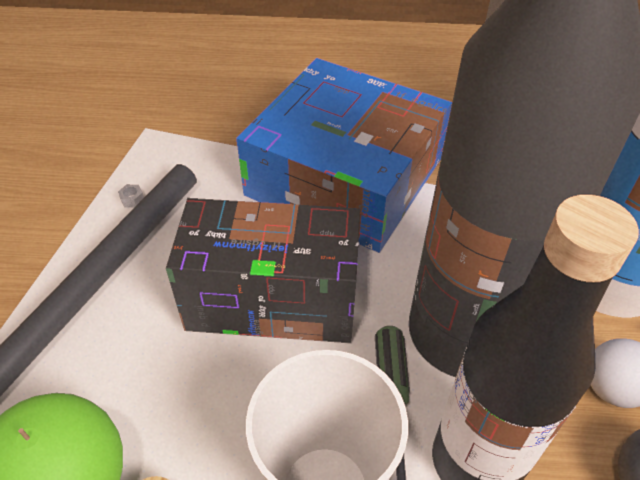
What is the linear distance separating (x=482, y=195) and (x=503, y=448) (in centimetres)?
13.3

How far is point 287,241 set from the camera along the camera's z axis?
0.430 meters

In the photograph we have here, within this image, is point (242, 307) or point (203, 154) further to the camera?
point (203, 154)

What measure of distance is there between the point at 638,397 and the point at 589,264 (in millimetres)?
227

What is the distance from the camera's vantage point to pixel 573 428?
16.86 inches

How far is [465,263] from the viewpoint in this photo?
0.363m

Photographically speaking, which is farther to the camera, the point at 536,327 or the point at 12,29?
the point at 12,29

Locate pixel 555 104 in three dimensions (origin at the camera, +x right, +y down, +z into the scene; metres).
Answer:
(0.102, -0.059, 0.271)

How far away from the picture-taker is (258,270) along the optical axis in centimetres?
41.4

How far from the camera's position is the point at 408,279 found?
508 millimetres

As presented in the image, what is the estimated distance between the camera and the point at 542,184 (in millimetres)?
301

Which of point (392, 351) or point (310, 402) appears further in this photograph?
point (392, 351)

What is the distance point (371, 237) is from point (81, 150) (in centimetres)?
30.3

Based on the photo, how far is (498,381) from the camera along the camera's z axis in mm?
293

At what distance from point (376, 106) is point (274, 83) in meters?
0.179

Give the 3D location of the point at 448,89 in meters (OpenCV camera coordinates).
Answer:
(0.139, -0.162, 0.676)

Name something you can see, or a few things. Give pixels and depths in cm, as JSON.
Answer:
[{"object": "nut", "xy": [129, 192], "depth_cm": 56.5}, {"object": "bottle", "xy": [534, 349], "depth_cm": 27.5}]

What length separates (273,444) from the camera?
1.195ft
